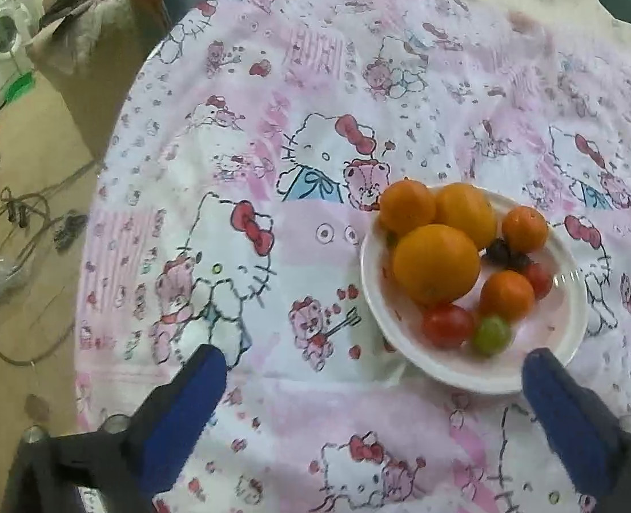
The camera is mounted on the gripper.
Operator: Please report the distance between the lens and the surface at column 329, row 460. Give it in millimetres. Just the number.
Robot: 196
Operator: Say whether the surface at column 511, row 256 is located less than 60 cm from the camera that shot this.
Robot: yes
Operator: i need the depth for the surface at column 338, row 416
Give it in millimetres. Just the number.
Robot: 216
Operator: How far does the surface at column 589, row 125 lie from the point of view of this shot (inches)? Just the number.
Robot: 14.6
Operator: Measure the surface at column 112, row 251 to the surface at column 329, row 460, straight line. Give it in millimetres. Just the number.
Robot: 261
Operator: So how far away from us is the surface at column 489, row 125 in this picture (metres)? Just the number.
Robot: 0.366
